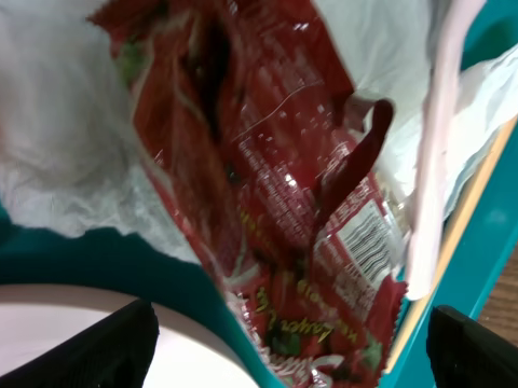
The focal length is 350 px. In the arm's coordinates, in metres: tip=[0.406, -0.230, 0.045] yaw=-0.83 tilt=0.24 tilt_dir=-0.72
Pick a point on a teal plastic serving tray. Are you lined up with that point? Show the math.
Teal plastic serving tray: pixel (13, 254)
Spot straight below the gripper: (290, 318)
Offset right in the picture ≈ -0.088 m
Offset up in the picture ≈ 0.000 m
Picture right, in the arm's axes = (cos(yaw), sin(yaw)) = (cos(-0.83), sin(-0.83)) = (0.675, -0.738)
Picture up, in the arm's axes = (-sin(yaw), cos(yaw)) = (0.738, 0.675)
Move = offset right × picture right + offset up × picture up = -0.088 × (0.675, -0.738) + 0.000 × (0.738, 0.675) = (-0.059, 0.065) m
Goal = tip + move = (0.406, -0.230) + (-0.059, 0.065) = (0.347, -0.165) m
Length of the move = √((-0.059)² + 0.065²) = 0.088 m
Lined up (within 0.02 m)? 0.088 ≥ 0.02, so no
